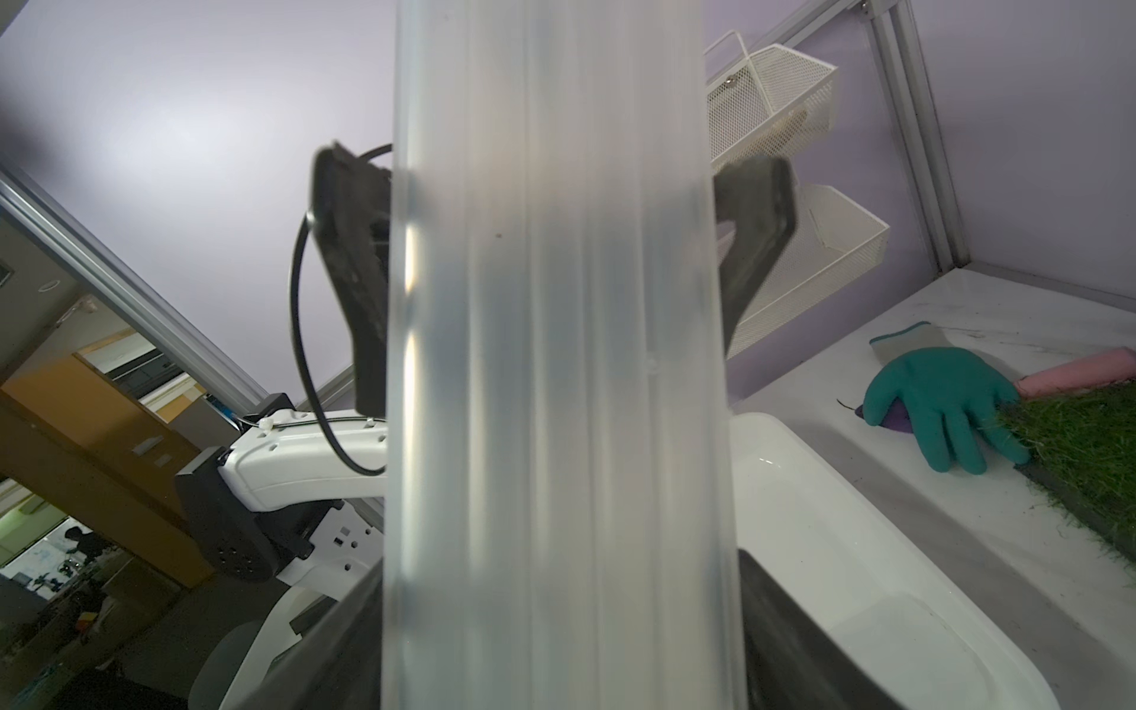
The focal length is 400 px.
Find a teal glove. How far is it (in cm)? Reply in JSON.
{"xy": [952, 390], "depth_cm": 42.8}
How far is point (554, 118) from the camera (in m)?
0.08
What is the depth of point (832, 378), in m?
0.57
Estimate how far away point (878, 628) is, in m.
0.33
